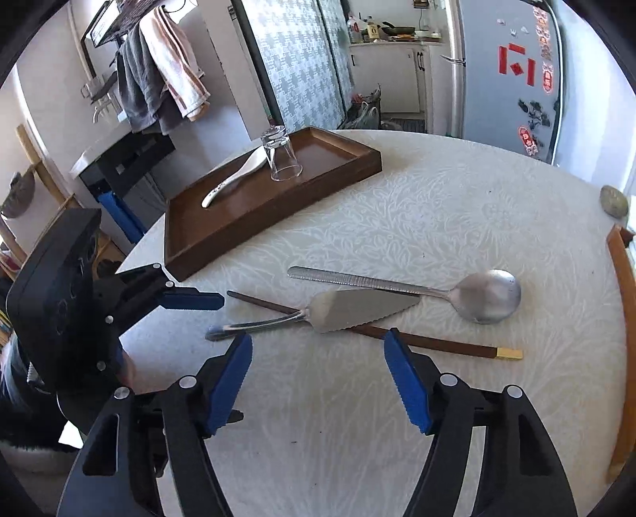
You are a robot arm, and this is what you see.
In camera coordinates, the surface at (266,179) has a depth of 319 millimetres.
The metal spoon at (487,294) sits 141 millimetres from the camera.
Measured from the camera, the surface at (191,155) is 830 millimetres away.
